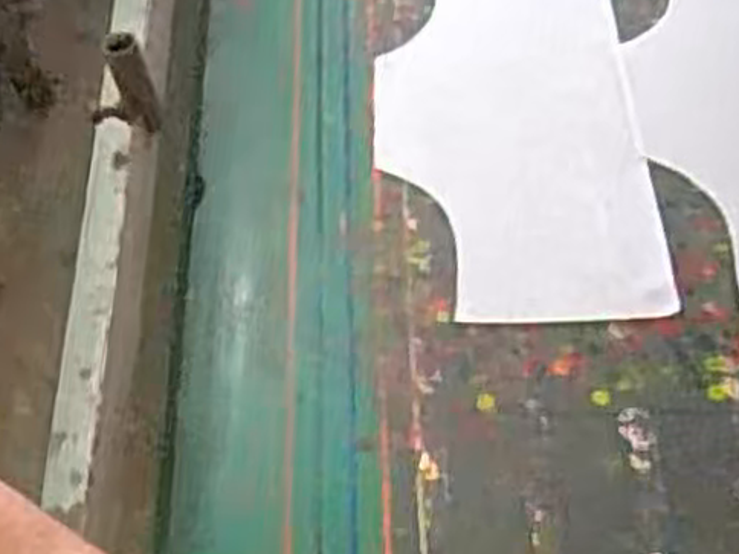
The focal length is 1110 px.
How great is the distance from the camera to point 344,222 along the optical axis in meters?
0.617

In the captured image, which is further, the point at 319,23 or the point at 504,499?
the point at 319,23

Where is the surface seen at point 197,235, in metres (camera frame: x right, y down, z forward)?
(-0.096, -0.023, 0.628)

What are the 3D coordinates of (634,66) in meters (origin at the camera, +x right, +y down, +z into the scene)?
(0.161, -0.127, 0.688)

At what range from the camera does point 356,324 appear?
0.579 meters

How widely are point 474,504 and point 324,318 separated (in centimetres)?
12.9

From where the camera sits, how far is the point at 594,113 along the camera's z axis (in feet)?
2.173

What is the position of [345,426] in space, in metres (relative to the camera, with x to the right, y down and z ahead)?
(-0.012, 0.074, 0.547)

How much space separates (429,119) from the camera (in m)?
0.666

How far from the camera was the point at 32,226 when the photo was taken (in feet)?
5.360

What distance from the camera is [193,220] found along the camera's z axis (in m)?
0.635

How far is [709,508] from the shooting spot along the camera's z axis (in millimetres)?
513

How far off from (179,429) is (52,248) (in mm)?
1138

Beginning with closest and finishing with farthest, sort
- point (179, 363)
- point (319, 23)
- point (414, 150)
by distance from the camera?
point (179, 363) < point (414, 150) < point (319, 23)

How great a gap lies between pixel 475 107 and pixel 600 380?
0.198m

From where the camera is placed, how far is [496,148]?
648 millimetres

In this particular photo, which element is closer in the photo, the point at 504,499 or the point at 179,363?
the point at 504,499

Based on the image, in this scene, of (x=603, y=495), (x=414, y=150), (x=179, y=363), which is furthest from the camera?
(x=414, y=150)

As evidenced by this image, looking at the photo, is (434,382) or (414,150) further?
(414,150)

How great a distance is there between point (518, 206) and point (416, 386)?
0.133 m

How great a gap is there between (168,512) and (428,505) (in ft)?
0.410

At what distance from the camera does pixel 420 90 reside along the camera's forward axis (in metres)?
0.680

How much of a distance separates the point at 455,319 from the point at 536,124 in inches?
5.81
